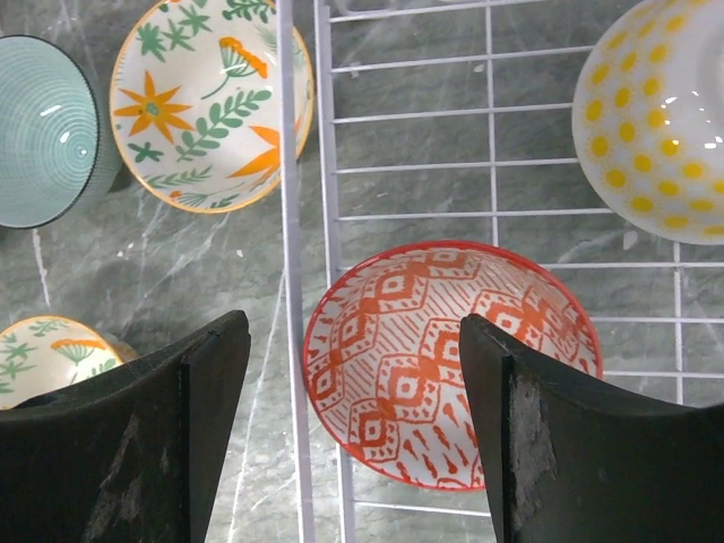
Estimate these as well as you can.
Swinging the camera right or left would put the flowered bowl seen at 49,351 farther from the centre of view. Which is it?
right
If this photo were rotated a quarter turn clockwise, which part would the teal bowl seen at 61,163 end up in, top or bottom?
top
